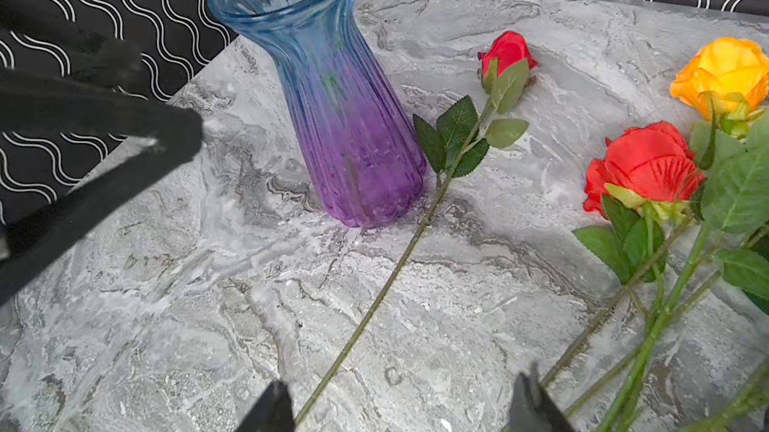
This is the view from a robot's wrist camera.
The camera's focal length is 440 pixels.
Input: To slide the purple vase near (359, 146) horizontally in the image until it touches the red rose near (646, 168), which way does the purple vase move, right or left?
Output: Right
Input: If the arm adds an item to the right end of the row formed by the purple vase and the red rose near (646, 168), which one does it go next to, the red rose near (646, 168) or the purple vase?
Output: The red rose
